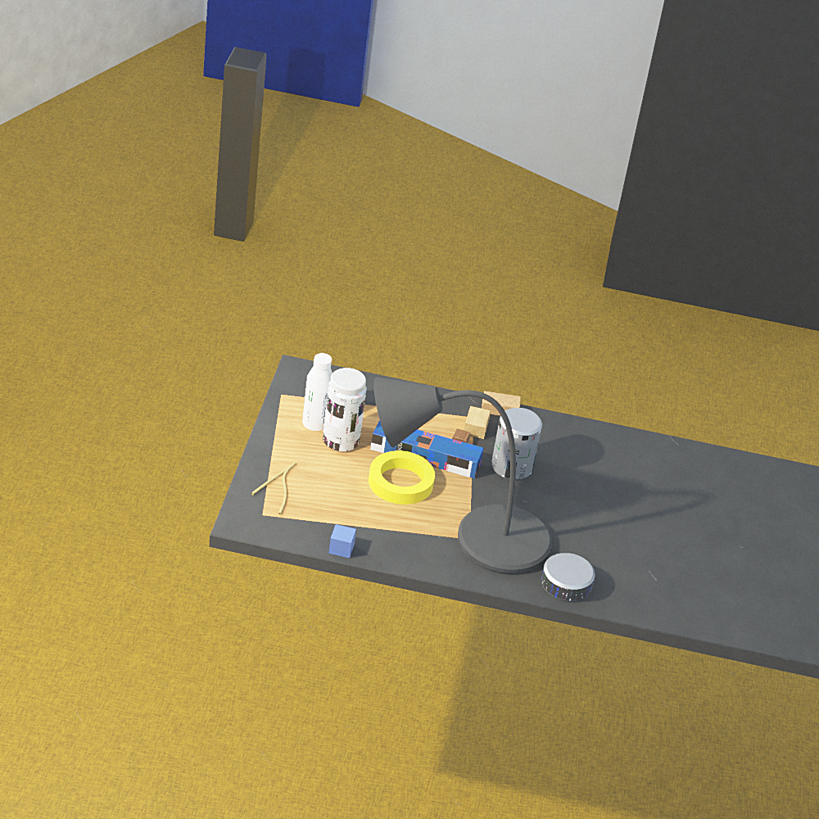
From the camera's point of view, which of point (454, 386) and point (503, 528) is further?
point (454, 386)

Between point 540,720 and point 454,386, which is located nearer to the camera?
point 540,720

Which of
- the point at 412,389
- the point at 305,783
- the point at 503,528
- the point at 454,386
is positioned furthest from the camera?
the point at 454,386

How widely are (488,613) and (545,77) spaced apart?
6.409ft

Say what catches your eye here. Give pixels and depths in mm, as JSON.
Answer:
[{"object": "block", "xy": [461, 436], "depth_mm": 3420}]

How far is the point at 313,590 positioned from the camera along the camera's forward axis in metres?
4.349

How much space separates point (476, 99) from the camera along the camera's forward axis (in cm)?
584.5

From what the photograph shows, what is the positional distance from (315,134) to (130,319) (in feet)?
3.651

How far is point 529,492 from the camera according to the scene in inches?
132.06

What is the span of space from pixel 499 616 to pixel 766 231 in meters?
1.487

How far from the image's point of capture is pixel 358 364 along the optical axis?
501.1 centimetres

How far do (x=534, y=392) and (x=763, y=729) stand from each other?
1.195m

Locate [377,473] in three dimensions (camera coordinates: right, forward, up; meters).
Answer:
(-0.054, 3.309, -0.111)

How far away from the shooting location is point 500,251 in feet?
18.031

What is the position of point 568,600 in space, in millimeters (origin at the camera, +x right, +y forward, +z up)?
(261, 3150, -313)

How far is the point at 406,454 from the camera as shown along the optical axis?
3.358 metres

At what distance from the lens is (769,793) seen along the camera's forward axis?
404.0cm

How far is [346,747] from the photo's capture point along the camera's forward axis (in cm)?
400.3
